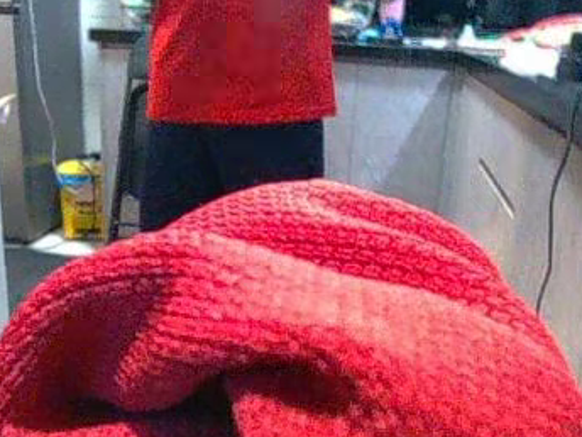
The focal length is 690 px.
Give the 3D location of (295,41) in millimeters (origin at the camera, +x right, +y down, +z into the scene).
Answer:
(8, -299, 1153)

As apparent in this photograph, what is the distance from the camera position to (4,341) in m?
0.069

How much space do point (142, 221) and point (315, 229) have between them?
1245mm

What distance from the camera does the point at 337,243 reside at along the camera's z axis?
6.6 centimetres

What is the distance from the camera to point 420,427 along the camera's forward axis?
0.060 meters

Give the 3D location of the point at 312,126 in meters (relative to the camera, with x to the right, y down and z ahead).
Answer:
(0.038, -0.164, 1.219)

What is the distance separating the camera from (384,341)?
61 mm

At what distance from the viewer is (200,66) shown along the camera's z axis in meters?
1.154

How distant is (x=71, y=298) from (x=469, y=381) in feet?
0.125

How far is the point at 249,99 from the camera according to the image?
1.158 meters

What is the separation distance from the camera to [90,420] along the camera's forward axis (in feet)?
0.223

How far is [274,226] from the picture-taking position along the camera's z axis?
0.067 metres

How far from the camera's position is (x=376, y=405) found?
6.1cm

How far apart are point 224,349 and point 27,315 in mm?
21

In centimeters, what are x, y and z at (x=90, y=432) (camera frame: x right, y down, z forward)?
(-2.0, 2.1, 6.6)

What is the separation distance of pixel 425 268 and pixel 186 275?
2.3 cm
